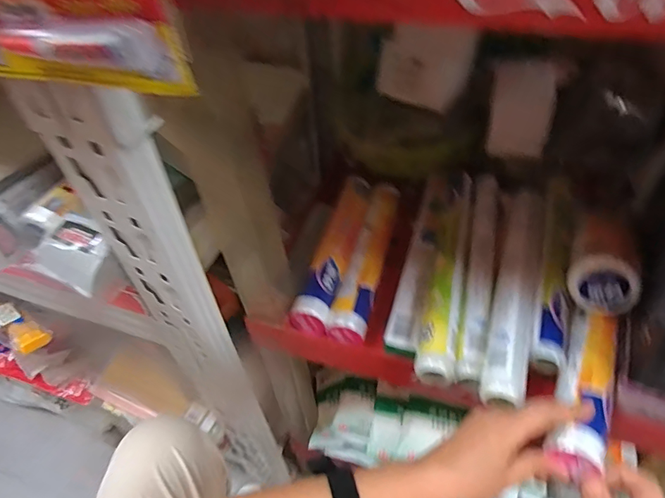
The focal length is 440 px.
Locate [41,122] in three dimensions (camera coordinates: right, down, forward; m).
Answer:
(-0.210, -0.092, 0.323)

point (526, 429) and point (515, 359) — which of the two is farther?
point (515, 359)

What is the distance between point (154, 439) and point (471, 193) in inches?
21.06

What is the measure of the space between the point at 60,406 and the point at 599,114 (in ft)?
3.770

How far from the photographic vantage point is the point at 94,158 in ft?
1.135

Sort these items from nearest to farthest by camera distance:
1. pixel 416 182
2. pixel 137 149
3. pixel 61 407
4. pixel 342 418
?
pixel 137 149, pixel 416 182, pixel 342 418, pixel 61 407

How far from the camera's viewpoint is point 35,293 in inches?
19.65

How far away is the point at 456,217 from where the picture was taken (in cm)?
55.1

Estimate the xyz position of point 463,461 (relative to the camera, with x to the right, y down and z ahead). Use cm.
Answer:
(10.8, 17.5, 35.9)

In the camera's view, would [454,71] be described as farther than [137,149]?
Yes

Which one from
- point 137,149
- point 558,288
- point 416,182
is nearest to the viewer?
point 137,149

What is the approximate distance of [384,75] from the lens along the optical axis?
58.6 cm

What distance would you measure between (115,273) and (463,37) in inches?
18.72

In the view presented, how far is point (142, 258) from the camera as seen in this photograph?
42.5 centimetres

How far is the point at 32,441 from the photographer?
1.335 metres

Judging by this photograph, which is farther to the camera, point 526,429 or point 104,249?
point 104,249

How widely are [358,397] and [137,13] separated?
2.158ft

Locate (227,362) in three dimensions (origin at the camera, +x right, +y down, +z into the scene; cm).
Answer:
(-13.8, 15.0, 57.9)

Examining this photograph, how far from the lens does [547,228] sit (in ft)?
1.732

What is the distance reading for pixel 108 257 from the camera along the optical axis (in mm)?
429

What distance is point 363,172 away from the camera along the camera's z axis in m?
0.633

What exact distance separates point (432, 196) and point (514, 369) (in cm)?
29.9

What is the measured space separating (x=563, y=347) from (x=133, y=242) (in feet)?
1.396
